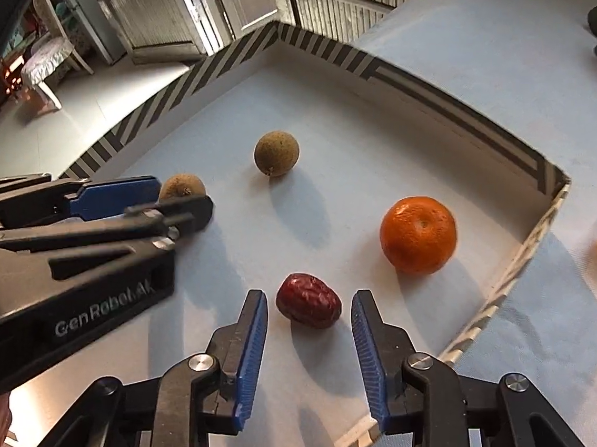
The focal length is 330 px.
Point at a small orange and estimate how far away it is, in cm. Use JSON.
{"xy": [419, 228], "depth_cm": 12.3}
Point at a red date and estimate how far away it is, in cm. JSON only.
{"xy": [305, 300], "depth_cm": 11.7}
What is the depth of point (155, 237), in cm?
10.2
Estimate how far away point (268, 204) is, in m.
0.17
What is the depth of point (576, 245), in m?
0.13
